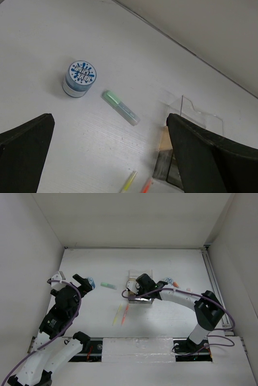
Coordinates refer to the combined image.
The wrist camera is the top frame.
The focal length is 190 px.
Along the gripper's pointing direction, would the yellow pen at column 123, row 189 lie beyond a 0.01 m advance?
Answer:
Yep
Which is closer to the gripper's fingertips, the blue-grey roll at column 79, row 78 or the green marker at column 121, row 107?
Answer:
Go with the blue-grey roll.
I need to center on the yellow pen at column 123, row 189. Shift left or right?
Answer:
Right, I think.
